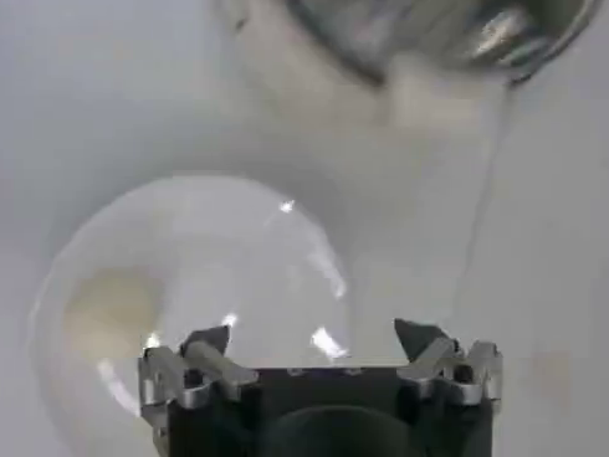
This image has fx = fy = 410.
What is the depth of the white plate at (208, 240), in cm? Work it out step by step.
True size ≈ 29.8 cm
Edge pixels: (37, 377), (322, 232)
Apparent size = √((322 − 37)² + (377 − 232)²) = 320 px
Distance = focal length × true size ÷ apparent size = 410 × 29.8 ÷ 320 = 38.2 cm
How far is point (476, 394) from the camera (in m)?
0.12
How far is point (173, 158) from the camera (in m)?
0.40
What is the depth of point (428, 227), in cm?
52.8
